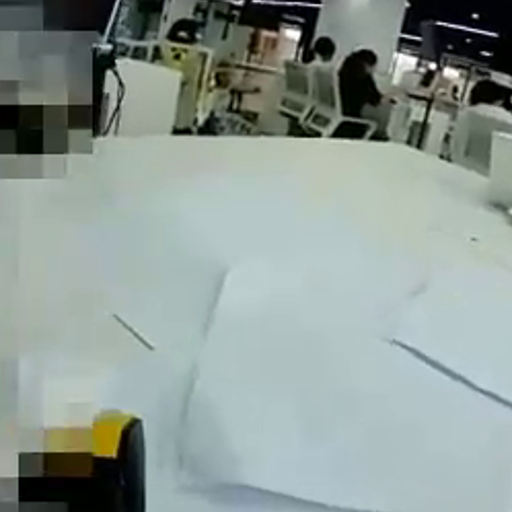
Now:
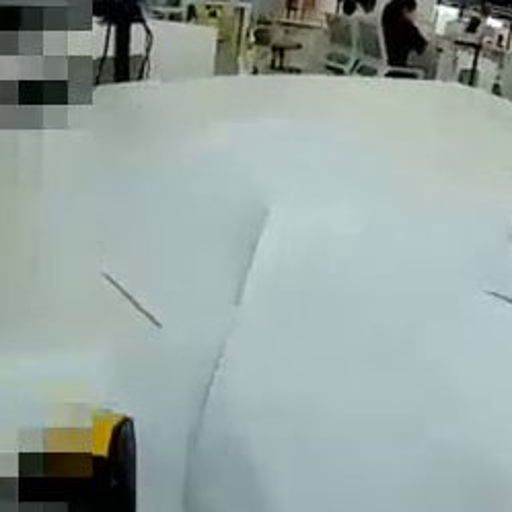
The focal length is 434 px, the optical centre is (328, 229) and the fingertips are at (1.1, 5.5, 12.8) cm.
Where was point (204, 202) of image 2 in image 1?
[183, 260]
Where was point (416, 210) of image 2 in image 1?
[345, 273]
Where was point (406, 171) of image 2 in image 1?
[341, 238]
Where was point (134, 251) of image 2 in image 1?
[118, 291]
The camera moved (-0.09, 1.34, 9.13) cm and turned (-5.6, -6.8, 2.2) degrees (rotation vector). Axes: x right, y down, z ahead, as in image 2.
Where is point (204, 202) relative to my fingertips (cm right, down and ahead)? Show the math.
Match in image 1: (183, 260)
Lens distortion: too large to triangulate
Estimated depth ≈ 26.2 cm
Right of the camera ≈ -7.7 cm
Down from the camera ≈ -1.7 cm
From the fingertips = (right, down, depth) - fingertips = (-7.7, -1.7, 26.2) - (1.1, 5.5, 12.8) = (-8.8, -7.2, 13.4) cm
Between the fingers? no
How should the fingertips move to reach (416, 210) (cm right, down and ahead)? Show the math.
Match in image 1: (345, 273)
Lens distortion: too large to triangulate
Estimated depth ≈ 29.8 cm
Right of the camera = (x - centre x) · depth / focal length = (416 - 328) · 29.8 / 434 = 6.0 cm
Down from the camera = (y - centre y) · depth / focal length = (210 - 229) · 29.8 / 434 = -1.3 cm
From the fingertips = (right, down, depth) - fingertips = (6.0, -1.3, 29.8) - (1.1, 5.5, 12.8) = (4.9, -6.8, 17.0) cm
Between the fingers? no
